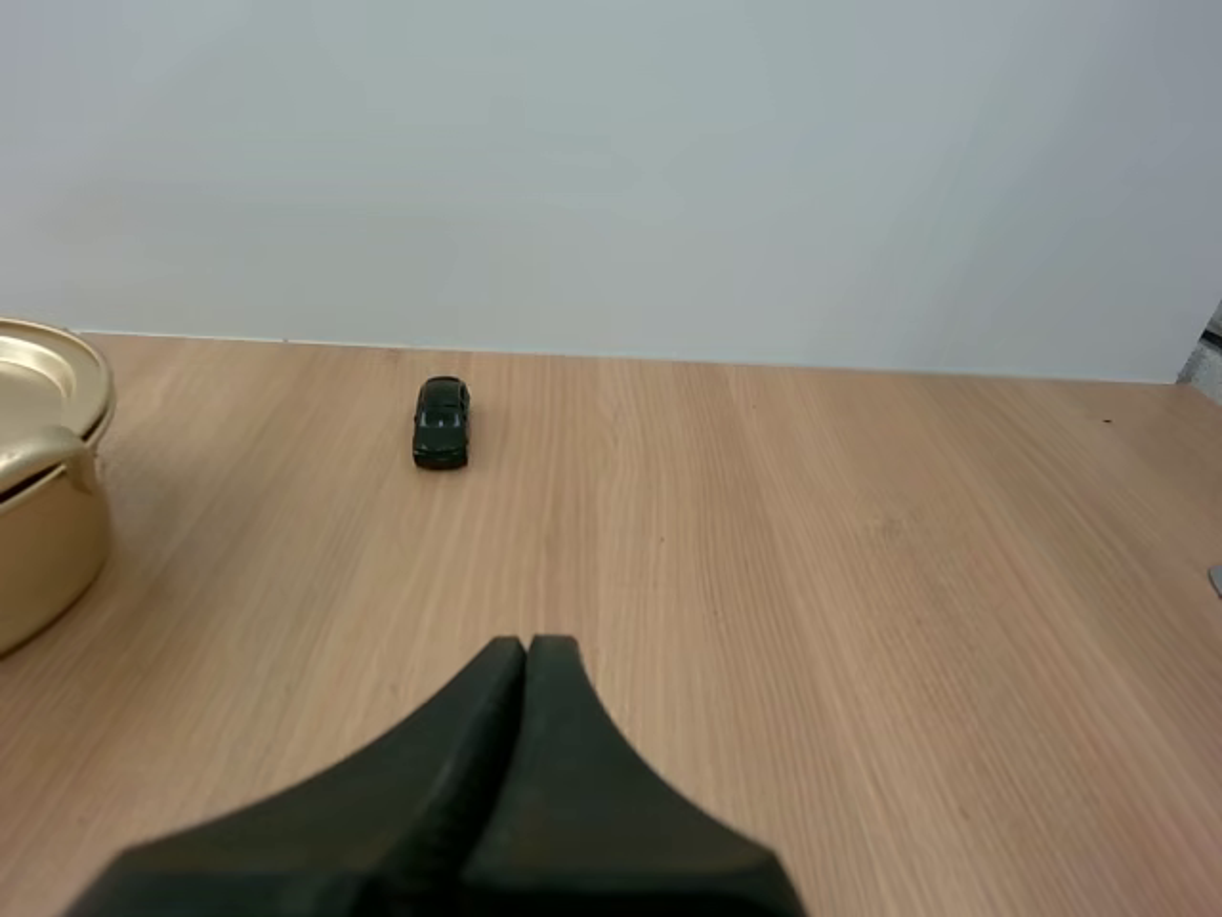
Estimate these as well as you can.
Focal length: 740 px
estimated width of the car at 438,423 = 27 mm
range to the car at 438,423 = 377 mm
